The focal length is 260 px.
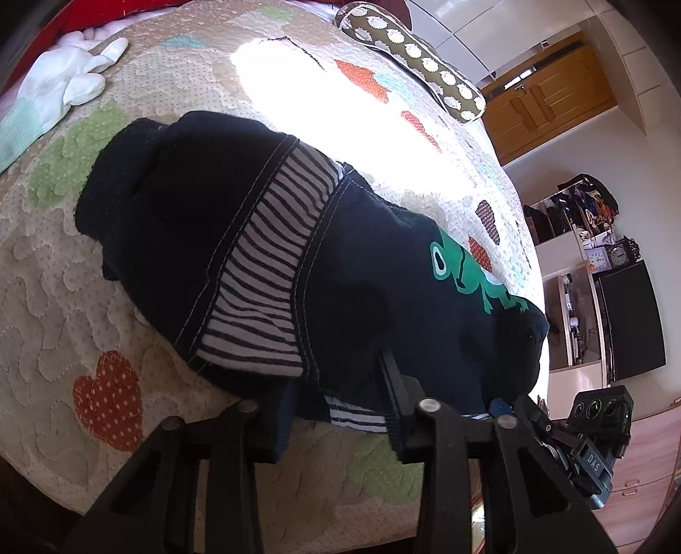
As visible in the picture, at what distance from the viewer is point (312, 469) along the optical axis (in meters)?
0.120

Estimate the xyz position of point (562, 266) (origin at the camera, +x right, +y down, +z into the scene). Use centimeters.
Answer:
(142.7, -13.3, 121.4)

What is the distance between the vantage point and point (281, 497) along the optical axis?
0.345 feet

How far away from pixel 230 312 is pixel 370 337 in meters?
0.081

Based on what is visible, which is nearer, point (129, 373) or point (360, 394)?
point (129, 373)

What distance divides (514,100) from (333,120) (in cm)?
282.0

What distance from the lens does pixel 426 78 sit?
0.427 m

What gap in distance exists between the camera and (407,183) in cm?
24.7

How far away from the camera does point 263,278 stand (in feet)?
0.360

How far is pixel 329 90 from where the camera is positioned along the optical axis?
9.17 inches

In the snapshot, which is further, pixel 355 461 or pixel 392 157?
pixel 392 157

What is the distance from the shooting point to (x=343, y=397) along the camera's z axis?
0.130 metres

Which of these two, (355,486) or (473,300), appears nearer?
(355,486)

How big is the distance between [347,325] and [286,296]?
0.040 m

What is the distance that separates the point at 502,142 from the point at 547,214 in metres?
1.153

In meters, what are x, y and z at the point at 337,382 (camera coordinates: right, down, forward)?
(0.000, 0.049, 0.129)

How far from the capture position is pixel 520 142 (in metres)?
2.090
